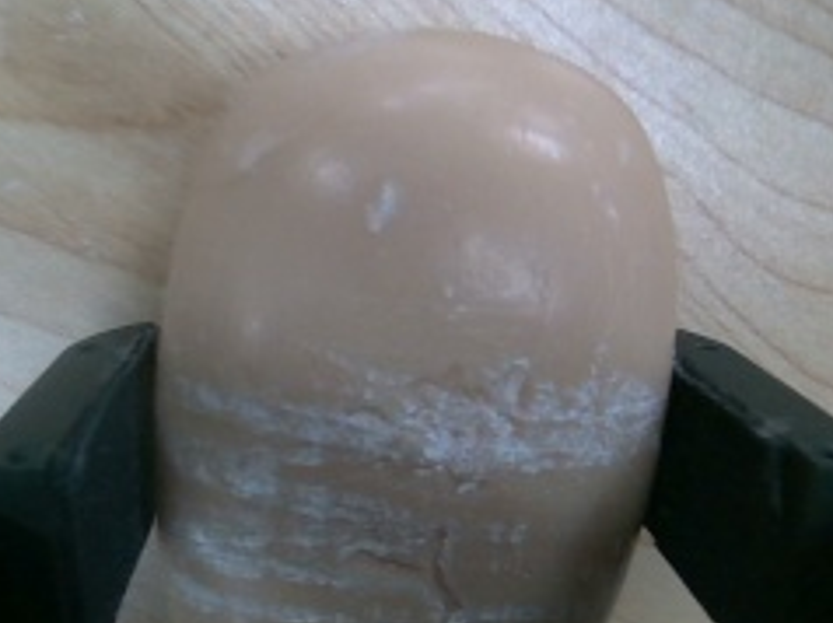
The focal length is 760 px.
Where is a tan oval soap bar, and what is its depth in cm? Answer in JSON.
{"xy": [418, 323], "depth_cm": 6.7}
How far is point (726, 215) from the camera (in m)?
0.099
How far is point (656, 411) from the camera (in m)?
0.078
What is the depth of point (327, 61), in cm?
7.0
